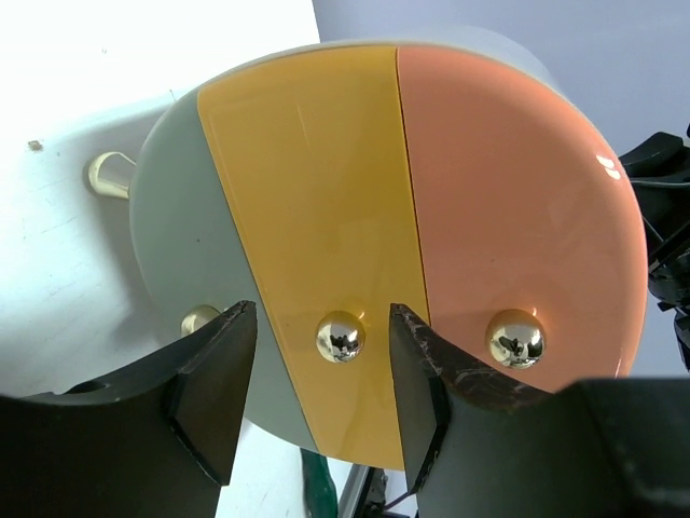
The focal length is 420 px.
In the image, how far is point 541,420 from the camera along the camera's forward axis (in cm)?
4.2

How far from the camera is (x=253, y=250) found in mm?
192

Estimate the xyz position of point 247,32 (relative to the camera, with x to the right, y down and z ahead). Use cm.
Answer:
(-7.7, -19.9, 36.4)

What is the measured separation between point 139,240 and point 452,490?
19.2 centimetres

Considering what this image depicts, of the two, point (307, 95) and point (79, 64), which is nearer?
point (307, 95)

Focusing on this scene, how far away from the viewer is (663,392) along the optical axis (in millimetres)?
34

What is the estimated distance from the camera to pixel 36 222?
20.0cm

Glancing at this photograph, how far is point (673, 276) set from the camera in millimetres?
342

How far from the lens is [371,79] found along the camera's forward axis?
144 mm

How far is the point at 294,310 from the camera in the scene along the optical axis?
0.201m

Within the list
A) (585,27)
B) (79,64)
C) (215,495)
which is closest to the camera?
(215,495)

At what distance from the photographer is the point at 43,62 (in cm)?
20.4

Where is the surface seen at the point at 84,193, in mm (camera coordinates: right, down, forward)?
(-134, -37, 223)

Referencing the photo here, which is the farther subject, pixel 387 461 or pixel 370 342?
pixel 387 461

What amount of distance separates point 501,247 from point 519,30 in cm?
45.9

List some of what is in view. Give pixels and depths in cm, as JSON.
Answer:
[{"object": "salmon-orange drawer", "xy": [512, 195], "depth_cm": 14.7}, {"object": "pale grey-green drawer", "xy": [179, 222], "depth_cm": 20.0}, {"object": "yellow-orange drawer", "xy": [314, 182], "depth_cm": 16.7}]

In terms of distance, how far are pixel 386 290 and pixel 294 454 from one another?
30.9 cm

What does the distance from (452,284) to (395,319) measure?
5.0cm
